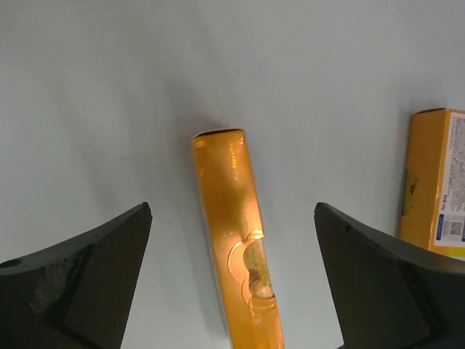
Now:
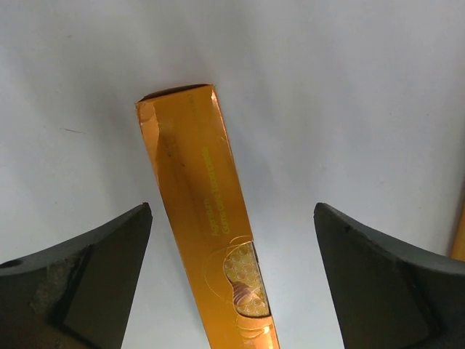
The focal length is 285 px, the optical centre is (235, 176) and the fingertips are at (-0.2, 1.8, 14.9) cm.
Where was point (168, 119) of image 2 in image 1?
[213, 149]
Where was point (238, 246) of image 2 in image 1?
[254, 240]
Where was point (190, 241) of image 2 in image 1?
[220, 236]
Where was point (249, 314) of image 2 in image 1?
[259, 296]
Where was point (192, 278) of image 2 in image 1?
[219, 267]
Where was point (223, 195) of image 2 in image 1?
[245, 201]
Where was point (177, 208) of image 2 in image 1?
[214, 211]
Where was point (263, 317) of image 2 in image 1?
[269, 298]
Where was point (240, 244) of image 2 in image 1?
[255, 238]
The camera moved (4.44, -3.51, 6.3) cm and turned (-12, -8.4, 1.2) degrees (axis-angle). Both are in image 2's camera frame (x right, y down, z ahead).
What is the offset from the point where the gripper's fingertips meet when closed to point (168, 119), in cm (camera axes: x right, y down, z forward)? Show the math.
Same point in image 1: (213, 149)
Lens distortion: small
Without the rotation = (213, 149) rotated by (12, 8.4, -1.2) degrees = (254, 87)
Shift in x = 254 − 168 = 86 px
Pixels from centre = 254 − 235 = 19 px
Depth = (focal length × move right − pixels from centre × move ahead) / shift = (285 × 4.44 − 19 × 6.3) / 86 = (1265.4 − 119.7) / 86 = 1145.7 / 86 = 13.3 cm
Right of the camera = (x − centre x) × depth / focal length = (168 − 235) × 13.3 / 285 = -3.1 cm
Down from the camera = (y − centre y) × depth / focal length = (119 − 176) × 13.3 / 285 = -2.7 cm
From the fingertips = (right, down, depth) − fingertips = (-3.1, -2.7, 13.3) − (-0.2, 1.8, 14.9) = (-2.9, -4.5, -1.6) cm
If I closed now, would that point be between the fingertips? no
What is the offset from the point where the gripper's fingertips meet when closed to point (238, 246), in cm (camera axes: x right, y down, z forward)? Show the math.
Same point in image 1: (254, 240)
Lens distortion: small
Without the rotation = (254, 240) rotated by (12, 8.4, -1.2) degrees = (297, 179)
Shift in y = 179 − 246 = -67 px
Pixels from centre = 179 − 176 = 3 px
Depth = (focal length × move down − pixels from centre × move ahead) / shift = (285 × (-3.51) − 3 × 6.3) / (-67) = (-1000.35 − 18.9) / (-67) = -1019.25 / (-67) = 15.2 cm
Right of the camera = (x − centre x) × depth / focal length = (238 − 235) × 15.2 / 285 = 0.2 cm
Down from the camera = (y − centre y) × depth / focal length = (246 − 176) × 15.2 / 285 = 3.7 cm
From the fingertips = (right, down, depth) − fingertips = (0.2, 3.7, 15.2) − (-0.2, 1.8, 14.9) = (0.4, 1.9, 0.3) cm
If I closed now, would that point be between the fingertips? maybe
